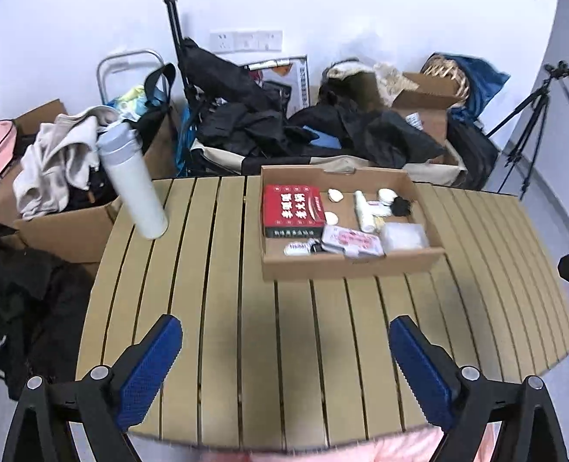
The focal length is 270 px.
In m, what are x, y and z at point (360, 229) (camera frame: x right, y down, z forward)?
(0.146, -0.004, 0.500)

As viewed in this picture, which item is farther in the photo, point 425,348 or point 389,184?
point 389,184

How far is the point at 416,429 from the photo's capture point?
27.7 cm

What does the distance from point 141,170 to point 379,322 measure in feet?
1.463

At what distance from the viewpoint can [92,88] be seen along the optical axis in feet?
2.447

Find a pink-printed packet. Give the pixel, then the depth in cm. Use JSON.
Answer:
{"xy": [353, 241], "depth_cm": 44.5}

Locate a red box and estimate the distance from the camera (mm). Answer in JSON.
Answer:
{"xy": [293, 215], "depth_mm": 470}

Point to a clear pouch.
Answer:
(405, 237)

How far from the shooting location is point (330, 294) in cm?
41.6

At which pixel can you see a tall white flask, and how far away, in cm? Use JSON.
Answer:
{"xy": [133, 186], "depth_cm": 36.9}

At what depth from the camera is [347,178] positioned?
0.535 meters

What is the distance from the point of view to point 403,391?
0.318 metres

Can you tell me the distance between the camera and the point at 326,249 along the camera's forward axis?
1.438ft

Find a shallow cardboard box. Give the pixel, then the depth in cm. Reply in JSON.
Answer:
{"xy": [351, 266], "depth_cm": 40.7}

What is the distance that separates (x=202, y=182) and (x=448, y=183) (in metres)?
0.661

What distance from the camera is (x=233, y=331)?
37.3 centimetres

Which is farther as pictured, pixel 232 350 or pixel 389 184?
pixel 389 184

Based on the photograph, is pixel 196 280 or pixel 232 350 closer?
pixel 232 350

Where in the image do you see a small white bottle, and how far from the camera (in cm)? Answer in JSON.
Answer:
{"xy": [363, 216], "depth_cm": 49.1}

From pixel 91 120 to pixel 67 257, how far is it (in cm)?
39.1

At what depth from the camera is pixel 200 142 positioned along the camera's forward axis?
62.4cm

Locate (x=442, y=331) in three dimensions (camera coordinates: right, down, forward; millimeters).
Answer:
(274, 170, 378)

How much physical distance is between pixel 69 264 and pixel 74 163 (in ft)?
1.002
